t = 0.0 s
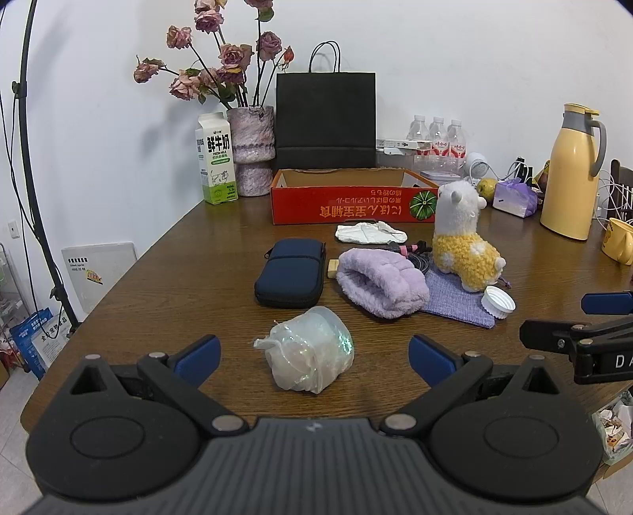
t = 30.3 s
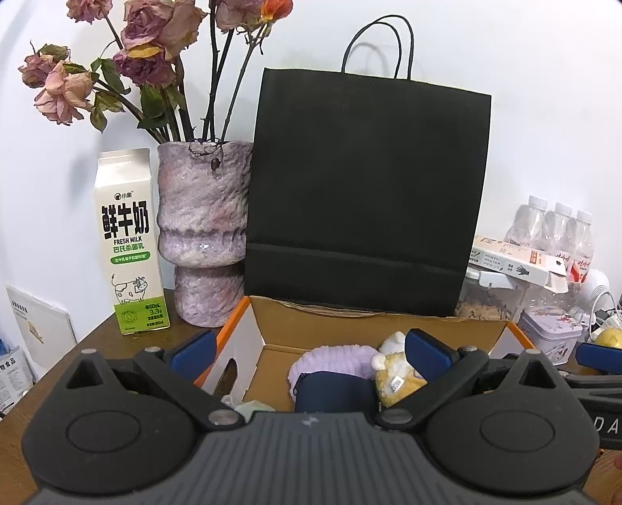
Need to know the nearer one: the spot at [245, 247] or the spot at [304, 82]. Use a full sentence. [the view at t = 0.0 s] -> Between the spot at [245, 247] and the spot at [304, 82], the one closer to the camera is the spot at [245, 247].
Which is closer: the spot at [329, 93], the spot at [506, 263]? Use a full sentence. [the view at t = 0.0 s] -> The nearer to the camera, of the spot at [329, 93] and the spot at [506, 263], is the spot at [506, 263].
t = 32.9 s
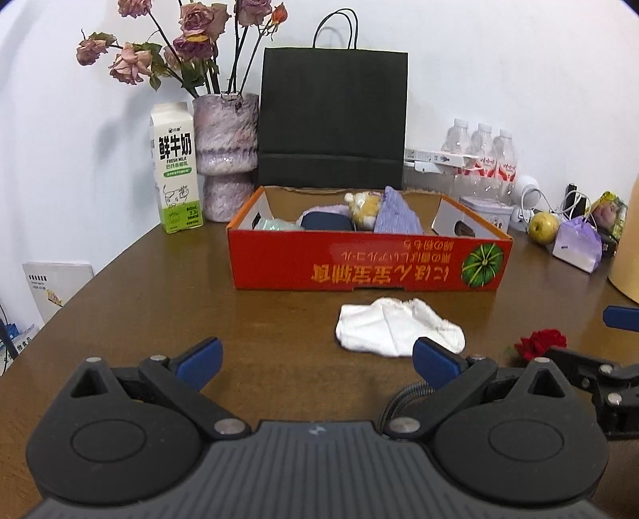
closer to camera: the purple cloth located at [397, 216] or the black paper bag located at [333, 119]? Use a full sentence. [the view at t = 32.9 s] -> Weighing the purple cloth located at [397, 216] against the black paper bag located at [333, 119] for camera distance, the nearer is the purple cloth.
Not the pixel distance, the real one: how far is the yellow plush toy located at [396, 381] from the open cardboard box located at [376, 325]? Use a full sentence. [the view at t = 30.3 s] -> Taking depth into account, the yellow plush toy located at [396, 381] and the open cardboard box located at [376, 325] are 11.7 centimeters apart.
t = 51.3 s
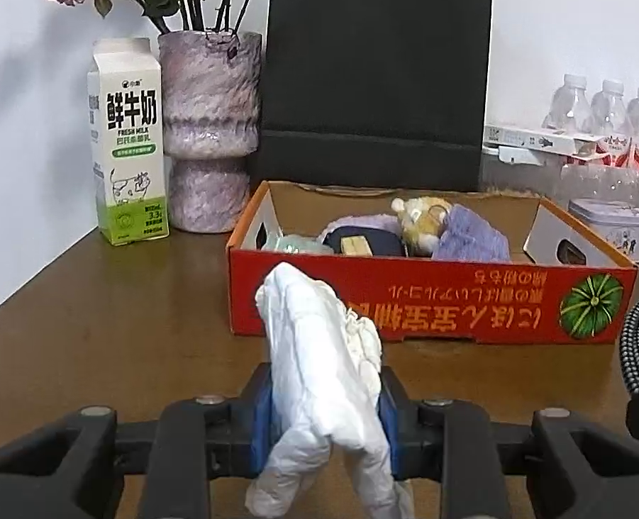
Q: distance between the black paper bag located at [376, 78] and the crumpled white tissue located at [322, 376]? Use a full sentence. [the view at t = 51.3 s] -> The distance separating the black paper bag located at [376, 78] and the crumpled white tissue located at [322, 376] is roughly 50.9 centimeters.
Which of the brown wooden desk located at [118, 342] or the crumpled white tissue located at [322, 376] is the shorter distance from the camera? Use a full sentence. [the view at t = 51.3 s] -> Checking the brown wooden desk located at [118, 342] against the crumpled white tissue located at [322, 376], the one with less depth is the crumpled white tissue.
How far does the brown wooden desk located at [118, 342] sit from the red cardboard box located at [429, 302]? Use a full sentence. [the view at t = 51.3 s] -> A string stretched from the red cardboard box located at [429, 302] to the brown wooden desk located at [118, 342] would measure 23.6 centimeters.
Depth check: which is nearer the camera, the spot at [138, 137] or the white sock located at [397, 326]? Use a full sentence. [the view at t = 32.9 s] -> The nearer to the camera, of the spot at [138, 137] and the white sock located at [397, 326], is the white sock located at [397, 326].
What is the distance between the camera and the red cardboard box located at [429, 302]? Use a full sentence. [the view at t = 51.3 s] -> The distance from the camera to the red cardboard box located at [429, 302] is 38.4 centimeters.
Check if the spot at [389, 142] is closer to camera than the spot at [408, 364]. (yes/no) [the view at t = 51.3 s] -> no
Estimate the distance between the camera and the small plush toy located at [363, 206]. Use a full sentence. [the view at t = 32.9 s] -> The small plush toy located at [363, 206] sits 38.4 centimeters from the camera.
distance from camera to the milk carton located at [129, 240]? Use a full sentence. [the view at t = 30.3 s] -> The milk carton located at [129, 240] has a depth from the camera of 29.9 centimeters.
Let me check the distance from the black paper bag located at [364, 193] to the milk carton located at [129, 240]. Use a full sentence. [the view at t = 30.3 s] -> The vector from the black paper bag located at [364, 193] to the milk carton located at [129, 240] has a length of 27.2 centimeters.
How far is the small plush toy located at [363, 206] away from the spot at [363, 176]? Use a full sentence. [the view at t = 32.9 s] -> As the crow flies, the small plush toy located at [363, 206] to the spot at [363, 176] is 13.9 centimeters.
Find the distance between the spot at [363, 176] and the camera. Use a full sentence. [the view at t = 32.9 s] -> From where the picture was taken, the spot at [363, 176] is about 49.9 centimeters away.
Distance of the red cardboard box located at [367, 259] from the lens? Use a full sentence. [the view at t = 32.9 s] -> The red cardboard box located at [367, 259] is at a depth of 30.4 centimeters.
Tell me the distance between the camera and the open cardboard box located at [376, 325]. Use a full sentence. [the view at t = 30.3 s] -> Relative to the camera, the open cardboard box located at [376, 325] sits at a depth of 31.9 centimeters.
